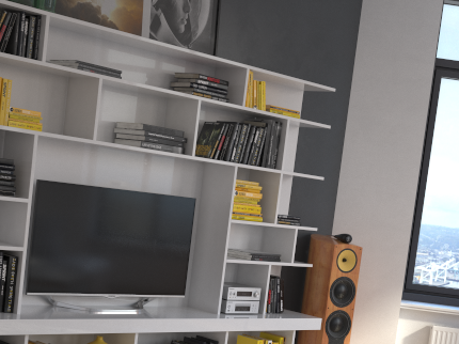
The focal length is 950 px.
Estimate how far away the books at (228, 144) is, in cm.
594.5
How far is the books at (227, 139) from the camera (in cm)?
589.4
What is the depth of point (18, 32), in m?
4.808
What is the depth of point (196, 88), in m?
5.770
